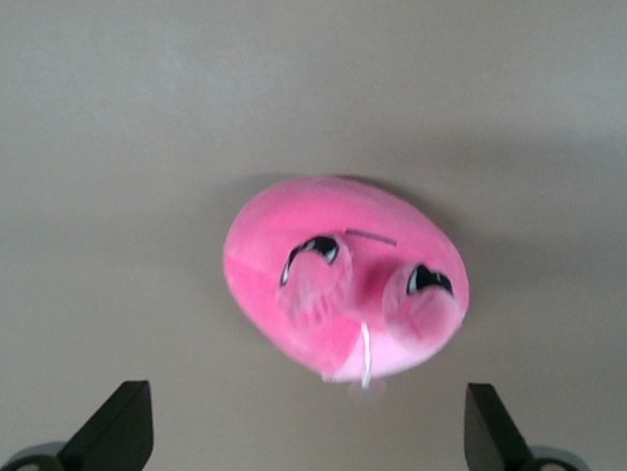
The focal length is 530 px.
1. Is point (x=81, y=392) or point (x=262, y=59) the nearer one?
point (x=262, y=59)
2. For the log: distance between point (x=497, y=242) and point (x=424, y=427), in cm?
19.5
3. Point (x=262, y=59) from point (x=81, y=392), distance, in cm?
36.0
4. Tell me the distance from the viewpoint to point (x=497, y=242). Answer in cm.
47.3
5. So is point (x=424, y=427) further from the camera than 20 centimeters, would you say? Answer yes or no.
Yes.
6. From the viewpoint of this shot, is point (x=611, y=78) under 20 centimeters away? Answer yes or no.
No.
